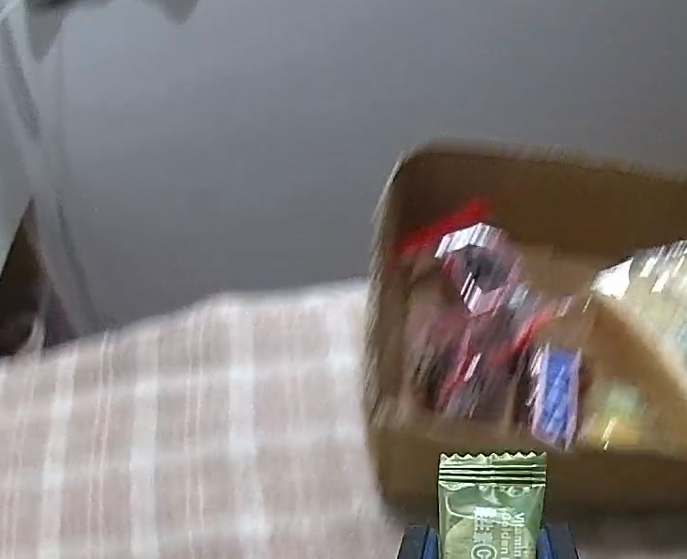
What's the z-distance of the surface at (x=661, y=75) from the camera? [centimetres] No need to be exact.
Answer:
roughly 68 centimetres
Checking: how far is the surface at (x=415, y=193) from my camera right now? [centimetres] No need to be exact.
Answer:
roughly 30 centimetres
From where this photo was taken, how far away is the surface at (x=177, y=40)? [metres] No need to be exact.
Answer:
roughly 0.58 metres
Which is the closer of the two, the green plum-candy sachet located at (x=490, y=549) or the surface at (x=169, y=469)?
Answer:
the green plum-candy sachet located at (x=490, y=549)
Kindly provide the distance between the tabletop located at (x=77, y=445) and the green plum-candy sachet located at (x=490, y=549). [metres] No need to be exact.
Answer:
roughly 0.21 metres
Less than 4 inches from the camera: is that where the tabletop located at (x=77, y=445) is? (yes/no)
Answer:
no
